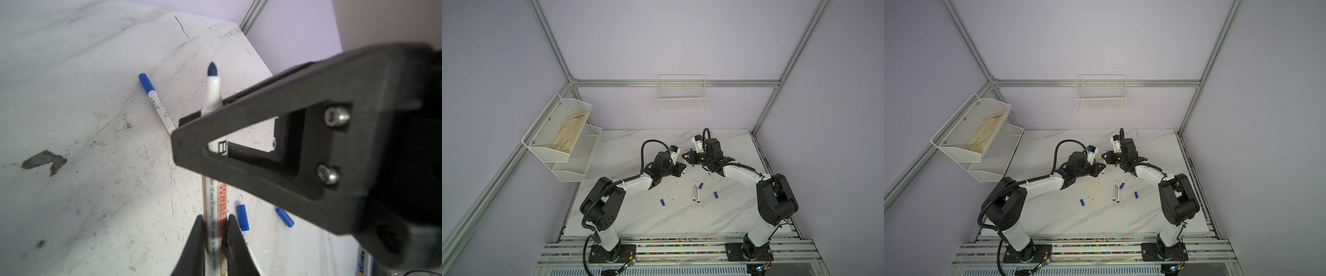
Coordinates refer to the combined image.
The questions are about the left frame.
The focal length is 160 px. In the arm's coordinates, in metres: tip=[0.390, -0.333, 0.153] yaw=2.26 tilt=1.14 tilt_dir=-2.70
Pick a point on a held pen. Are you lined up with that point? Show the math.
Held pen: pixel (213, 95)
Going straight down, the gripper lands at: (165, 239)
Offset right in the picture ≈ -0.028 m (measured parallel to the ground, though from here the point appears right of the landing spot)
Offset up in the picture ≈ 0.043 m
Picture right, in the arm's axes = (cos(yaw), sin(yaw)) = (cos(2.26), sin(2.26)) = (-0.636, 0.772)
Picture up, in the arm's axes = (-sin(yaw), cos(yaw)) = (-0.772, -0.636)
Move = offset right × picture right + offset up × picture up = -0.028 × (-0.636, 0.772) + 0.043 × (-0.772, -0.636) = (-0.015, -0.049) m
Target = tip + move = (0.390, -0.333) + (-0.015, -0.049) = (0.375, -0.382) m
Length of the move = √((-0.015)² + (-0.049)²) = 0.051 m
Lined up (within 0.02 m)? 0.051 ≥ 0.02, so no
